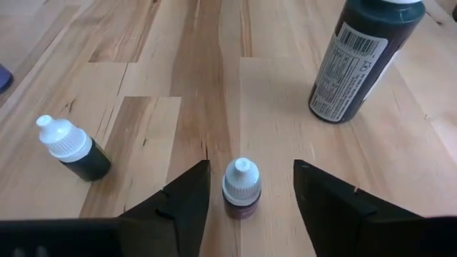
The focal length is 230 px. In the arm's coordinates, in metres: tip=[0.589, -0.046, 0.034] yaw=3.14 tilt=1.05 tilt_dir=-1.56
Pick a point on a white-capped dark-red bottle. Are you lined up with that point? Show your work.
White-capped dark-red bottle: at (240, 188)
Where the gripper would land if lowered straight down: (252, 194)
Offset right in the picture ~ -0.007 m
Offset up in the picture ~ -0.015 m (measured in the arm's xy plane; from this camera angle, the point appears above the landing spot)
Picture right, in the arm's axes = (cos(yaw), sin(yaw)) = (cos(3.14), sin(3.14)) = (-1.000, 0.002)
Picture up, in the arm's axes = (-sin(yaw), cos(yaw)) = (-0.002, -1.000)
Move = offset right * picture right + offset up * picture up = -0.007 * (-1.000, 0.002) + (-0.015) * (-0.002, -1.000) = (0.007, 0.015) m
Target = tip + move = (0.589, -0.046) + (0.007, 0.015) = (0.596, -0.031) m
Distance to move = sqrt(0.007**2 + 0.015**2) = 0.017 m
Lined up (within 0.02 m)? 0.017 < 0.02, so yes
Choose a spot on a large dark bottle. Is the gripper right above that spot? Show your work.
Large dark bottle: at (362, 57)
Where the gripper would land if lowered straight down: (252, 194)
Offset right in the picture ~ 0.056 m
Offset up in the picture ~ 0.048 m
Picture right, in the arm's axes = (cos(yaw), sin(yaw)) = (cos(3.14), sin(3.14)) = (-1.000, 0.002)
Picture up, in the arm's axes = (-sin(yaw), cos(yaw)) = (-0.002, -1.000)
Move = offset right * picture right + offset up * picture up = 0.056 * (-1.000, 0.002) + 0.048 * (-0.002, -1.000) = (-0.056, -0.048) m
Target = tip + move = (0.589, -0.046) + (-0.056, -0.048) = (0.533, -0.094) m
Distance to move = sqrt((-0.056)**2 + (-0.048)**2) = 0.074 m
Lined up (within 0.02 m)? 0.074 >= 0.02, so no
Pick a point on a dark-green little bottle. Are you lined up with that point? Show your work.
Dark-green little bottle: at (73, 149)
Where the gripper would land if lowered straight down: (252, 194)
Offset right in the picture ~ -0.089 m
Offset up in the picture ~ 0.010 m
Picture right, in the arm's axes = (cos(yaw), sin(yaw)) = (cos(3.14), sin(3.14)) = (-1.000, 0.002)
Picture up, in the arm's axes = (-sin(yaw), cos(yaw)) = (-0.002, -1.000)
Move = offset right * picture right + offset up * picture up = -0.089 * (-1.000, 0.002) + 0.010 * (-0.002, -1.000) = (0.089, -0.010) m
Target = tip + move = (0.589, -0.046) + (0.089, -0.010) = (0.678, -0.056) m
Distance to move = sqrt(0.089**2 + (-0.010)**2) = 0.090 m
Lined up (within 0.02 m)? 0.090 >= 0.02, so no
